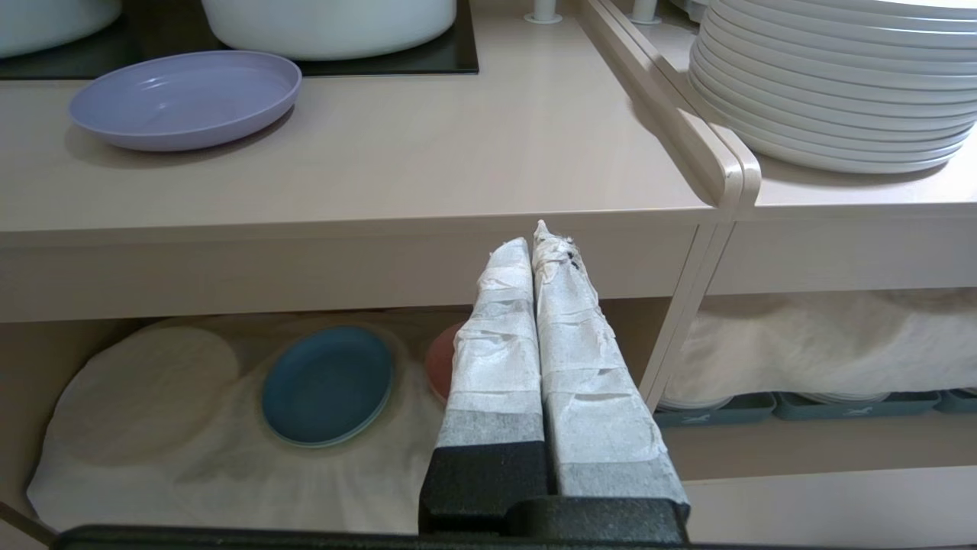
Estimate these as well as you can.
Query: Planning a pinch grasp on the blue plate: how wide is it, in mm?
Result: about 193 millimeters
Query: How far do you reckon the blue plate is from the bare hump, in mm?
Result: about 269 millimeters
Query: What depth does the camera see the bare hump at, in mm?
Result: about 714 millimeters
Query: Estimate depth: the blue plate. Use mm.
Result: about 716 millimeters
